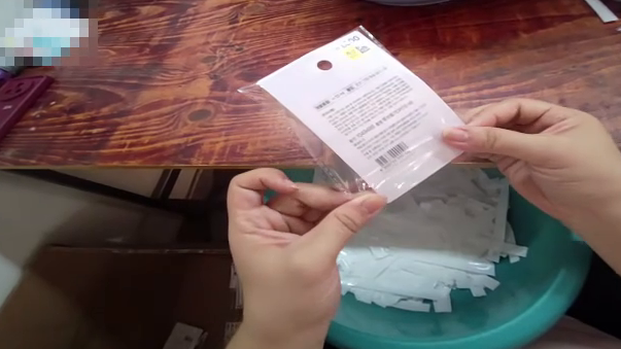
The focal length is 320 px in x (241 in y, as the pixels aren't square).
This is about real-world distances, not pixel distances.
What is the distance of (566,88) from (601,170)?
0.153 meters

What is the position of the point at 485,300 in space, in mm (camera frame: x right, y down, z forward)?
(166, 152, 333)

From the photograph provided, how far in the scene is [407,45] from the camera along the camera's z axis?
1.094 ft

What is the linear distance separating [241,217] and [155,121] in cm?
26.2

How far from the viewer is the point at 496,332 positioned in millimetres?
244

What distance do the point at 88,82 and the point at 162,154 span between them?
255 mm

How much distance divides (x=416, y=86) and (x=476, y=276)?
0.281 m

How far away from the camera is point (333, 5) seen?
15.82 inches

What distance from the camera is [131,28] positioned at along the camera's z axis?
52.5 cm

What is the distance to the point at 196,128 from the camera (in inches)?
14.66

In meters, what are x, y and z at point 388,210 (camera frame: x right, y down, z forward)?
(0.094, 0.055, 0.400)

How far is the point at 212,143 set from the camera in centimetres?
35.6

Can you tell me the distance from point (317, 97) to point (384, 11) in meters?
0.294

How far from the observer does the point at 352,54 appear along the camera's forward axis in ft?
0.635

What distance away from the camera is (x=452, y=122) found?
0.203 metres

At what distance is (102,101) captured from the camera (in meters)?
0.452

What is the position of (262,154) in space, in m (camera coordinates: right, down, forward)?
(-0.048, -0.028, 0.332)
